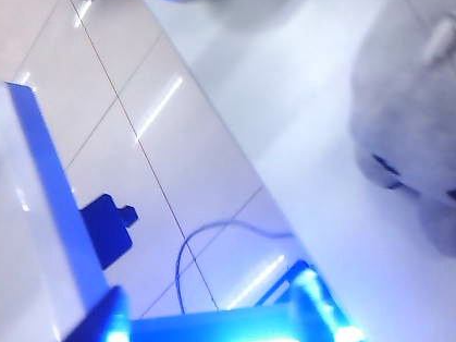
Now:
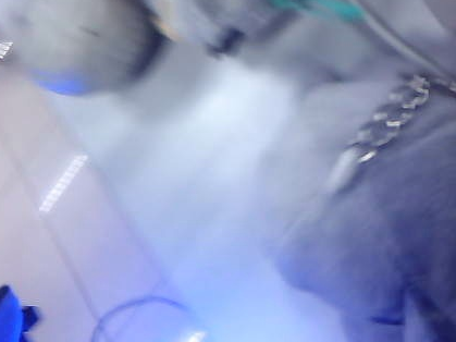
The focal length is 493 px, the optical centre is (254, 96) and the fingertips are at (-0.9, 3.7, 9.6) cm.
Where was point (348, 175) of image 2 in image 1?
[445, 43]
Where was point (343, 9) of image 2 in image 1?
out of view
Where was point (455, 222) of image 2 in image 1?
out of view
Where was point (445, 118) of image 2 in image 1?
out of view
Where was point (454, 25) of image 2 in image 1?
out of view
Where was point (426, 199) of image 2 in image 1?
out of view
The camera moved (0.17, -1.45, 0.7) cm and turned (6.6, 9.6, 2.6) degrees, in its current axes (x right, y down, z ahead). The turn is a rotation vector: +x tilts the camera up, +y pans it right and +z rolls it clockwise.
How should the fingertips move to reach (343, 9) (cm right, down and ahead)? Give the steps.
In image 1: out of view, so can't triangulate
Depth: about 13.7 cm
Right of the camera = (x - centre x) * depth / focal length = (343 - 254) * 13.7 / 493 = 2.5 cm
Down from the camera = (y - centre y) * depth / focal length = (9 - 96) * 13.7 / 493 = -2.4 cm
Offset = (right, down, depth) - fingertips = (2.5, -2.4, 13.7) - (-0.9, 3.7, 9.6) = (3.4, -6.1, 4.1) cm
Between the fingers? no
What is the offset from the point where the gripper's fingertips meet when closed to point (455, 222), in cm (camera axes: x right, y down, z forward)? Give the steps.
In image 1: out of view, so can't triangulate
Depth: about 10.2 cm
Right of the camera = (x - centre x) * depth / focal length = (455 - 254) * 10.2 / 493 = 4.2 cm
Down from the camera = (y - centre y) * depth / focal length = (222 - 96) * 10.2 / 493 = 2.6 cm
Offset = (right, down, depth) - fingertips = (4.2, 2.6, 10.2) - (-0.9, 3.7, 9.6) = (5.1, -1.1, 0.6) cm
Between the fingers? maybe
